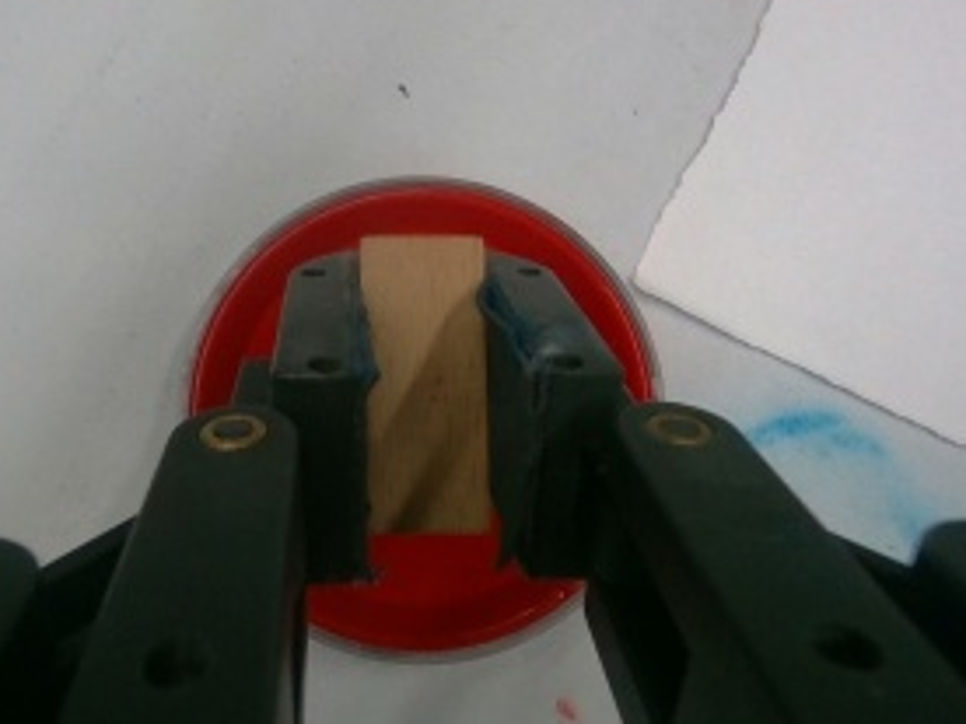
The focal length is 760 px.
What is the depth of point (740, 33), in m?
0.140
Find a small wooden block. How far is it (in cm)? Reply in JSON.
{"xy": [418, 271], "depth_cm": 9.8}
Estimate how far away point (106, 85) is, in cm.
14.6
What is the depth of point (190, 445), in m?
0.075
